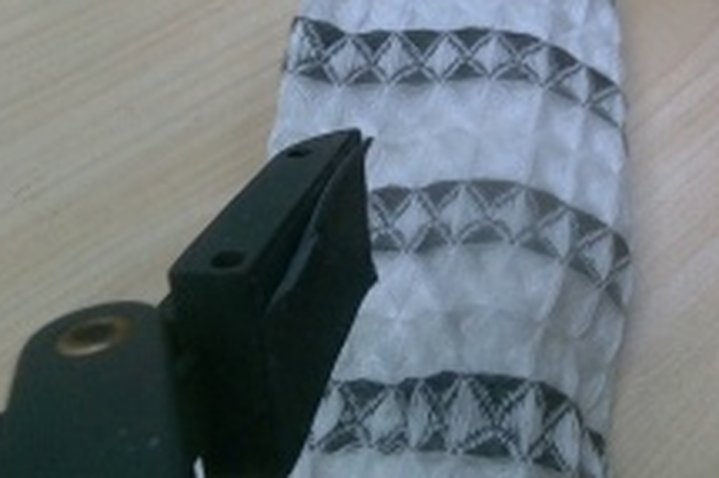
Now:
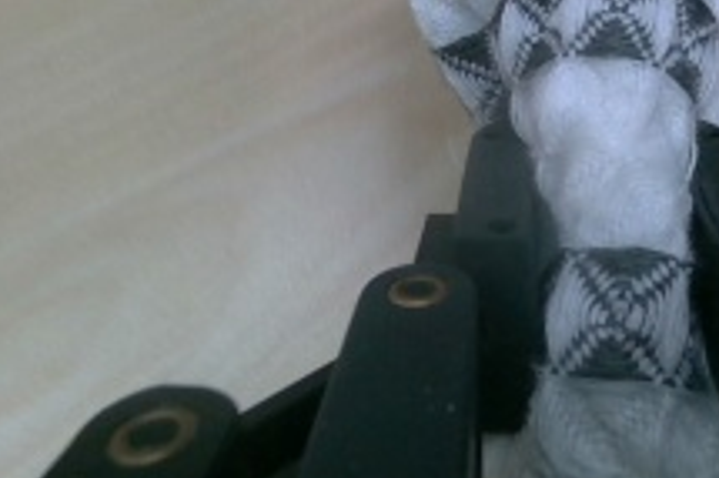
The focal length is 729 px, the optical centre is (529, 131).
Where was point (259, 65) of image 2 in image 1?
hidden
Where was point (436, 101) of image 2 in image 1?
hidden
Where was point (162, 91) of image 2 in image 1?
[240, 125]
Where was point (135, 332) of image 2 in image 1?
hidden
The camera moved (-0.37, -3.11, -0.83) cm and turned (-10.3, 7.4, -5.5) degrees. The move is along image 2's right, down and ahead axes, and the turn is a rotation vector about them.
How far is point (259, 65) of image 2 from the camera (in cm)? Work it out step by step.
Same point in image 1: hidden, so can't triangulate
Depth by eye ≈ 18.0 cm
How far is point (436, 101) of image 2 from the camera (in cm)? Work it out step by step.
Same point in image 1: hidden, so can't triangulate
Depth by eye ≈ 18.4 cm
